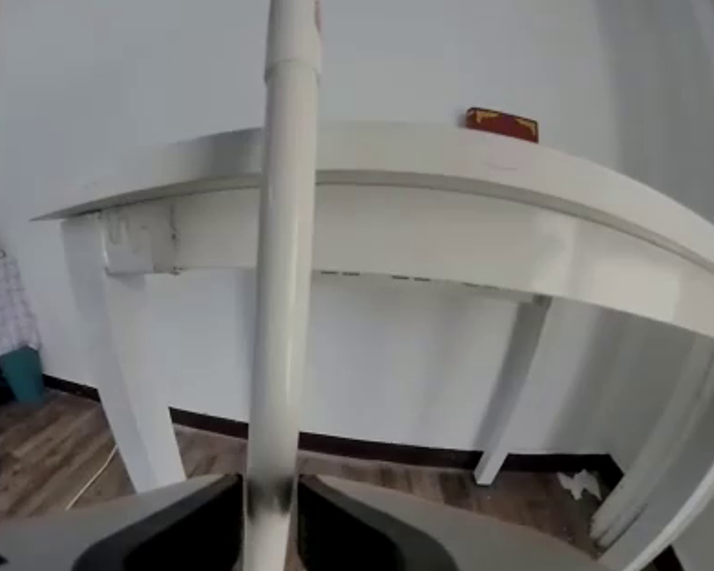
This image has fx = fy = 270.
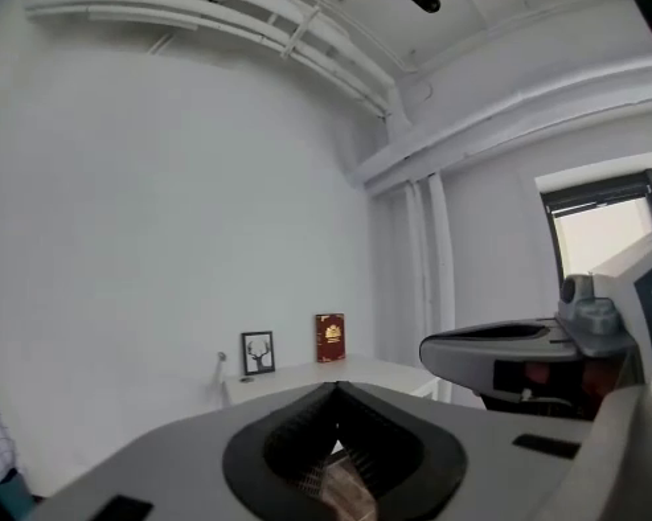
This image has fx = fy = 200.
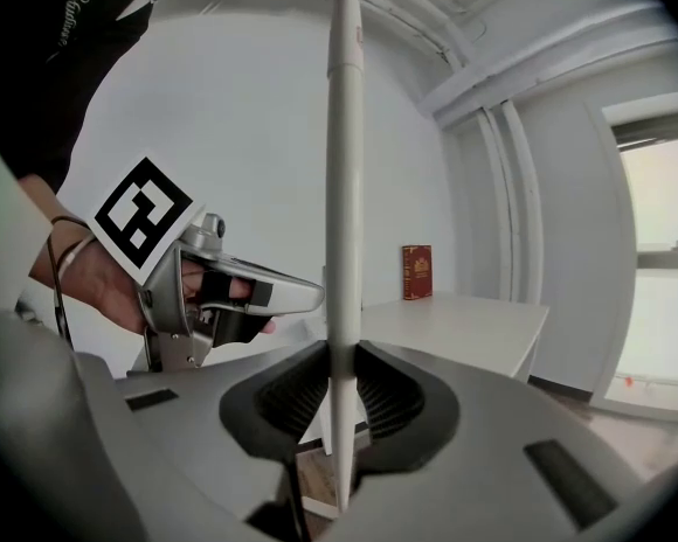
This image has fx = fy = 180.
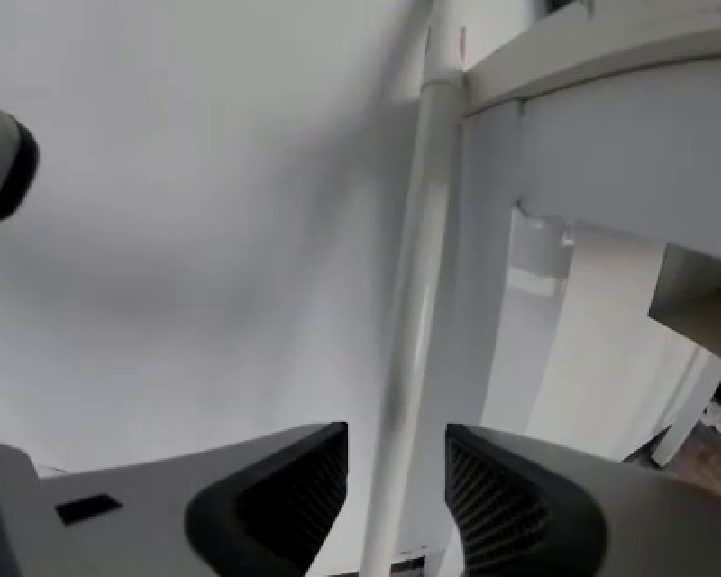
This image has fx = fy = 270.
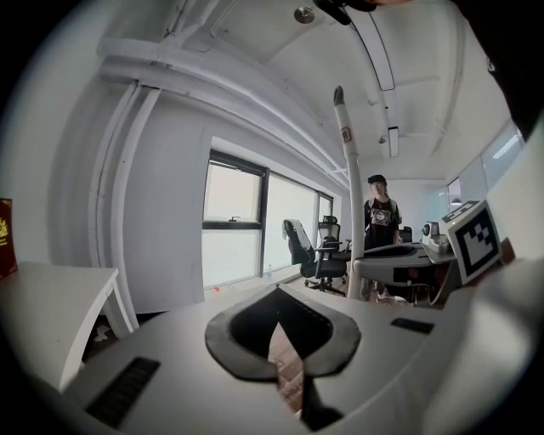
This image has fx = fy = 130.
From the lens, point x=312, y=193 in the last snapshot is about 2829 millimetres away.
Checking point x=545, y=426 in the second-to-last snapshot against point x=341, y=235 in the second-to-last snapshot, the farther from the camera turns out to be point x=545, y=426 in the second-to-last snapshot.
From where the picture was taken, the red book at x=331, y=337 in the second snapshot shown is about 1075 millimetres away.
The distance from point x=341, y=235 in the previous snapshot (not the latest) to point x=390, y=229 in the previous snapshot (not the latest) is 35 millimetres.
